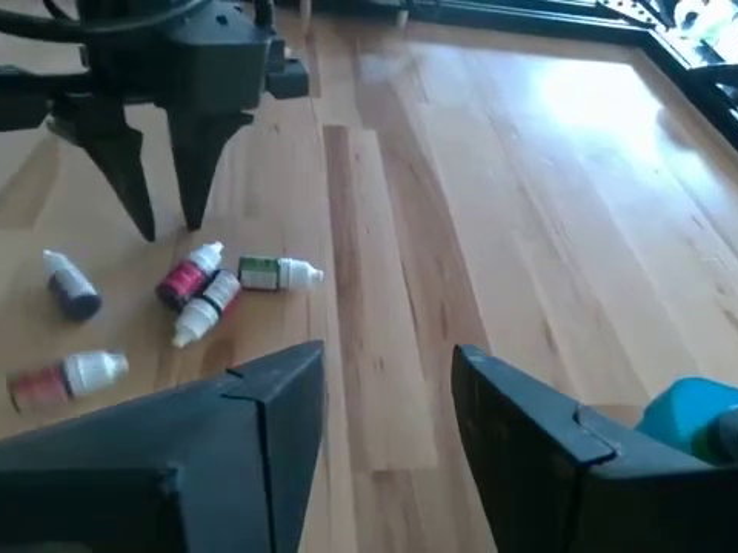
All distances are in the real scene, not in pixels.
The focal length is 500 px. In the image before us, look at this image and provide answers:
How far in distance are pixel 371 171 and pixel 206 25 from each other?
0.190 metres

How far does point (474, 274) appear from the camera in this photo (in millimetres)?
336

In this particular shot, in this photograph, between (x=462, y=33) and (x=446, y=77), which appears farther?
(x=462, y=33)

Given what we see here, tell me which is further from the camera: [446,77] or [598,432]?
[446,77]

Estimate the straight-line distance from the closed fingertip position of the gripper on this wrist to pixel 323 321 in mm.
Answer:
183

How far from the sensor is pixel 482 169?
0.414 m

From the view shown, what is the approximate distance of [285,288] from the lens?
0.291 m

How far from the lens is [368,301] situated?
305 mm

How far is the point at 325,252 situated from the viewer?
1.064 ft

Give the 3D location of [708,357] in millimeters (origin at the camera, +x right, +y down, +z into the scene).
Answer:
(217, 52, 327)

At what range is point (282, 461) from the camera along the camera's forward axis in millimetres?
68

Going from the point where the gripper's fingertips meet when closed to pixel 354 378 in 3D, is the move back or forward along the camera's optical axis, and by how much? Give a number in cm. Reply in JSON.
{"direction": "forward", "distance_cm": 16.0}

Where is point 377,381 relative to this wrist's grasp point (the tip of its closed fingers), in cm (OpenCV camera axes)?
(-0.2, 3.8, 16.1)

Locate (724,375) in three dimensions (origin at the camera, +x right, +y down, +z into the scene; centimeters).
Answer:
(22.2, 6.2, 31.9)

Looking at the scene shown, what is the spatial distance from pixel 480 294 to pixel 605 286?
0.095 m

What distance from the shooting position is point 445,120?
0.450 metres

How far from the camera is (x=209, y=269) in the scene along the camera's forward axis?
0.919 feet

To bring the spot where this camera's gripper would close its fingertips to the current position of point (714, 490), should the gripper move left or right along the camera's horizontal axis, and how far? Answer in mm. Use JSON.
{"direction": "right", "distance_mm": 22}

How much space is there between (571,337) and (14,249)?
0.339 metres

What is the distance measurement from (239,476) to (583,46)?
2.260 feet

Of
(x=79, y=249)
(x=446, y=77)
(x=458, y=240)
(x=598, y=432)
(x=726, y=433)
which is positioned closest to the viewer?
(x=598, y=432)

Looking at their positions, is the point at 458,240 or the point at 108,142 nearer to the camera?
the point at 108,142

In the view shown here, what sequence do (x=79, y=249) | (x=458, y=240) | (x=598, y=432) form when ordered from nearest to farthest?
(x=598, y=432) → (x=79, y=249) → (x=458, y=240)

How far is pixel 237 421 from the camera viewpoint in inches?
2.40

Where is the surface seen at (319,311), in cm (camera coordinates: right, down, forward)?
(-3.0, 2.0, 29.4)

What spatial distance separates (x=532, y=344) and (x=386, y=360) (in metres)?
0.093

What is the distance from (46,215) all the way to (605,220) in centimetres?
39.8
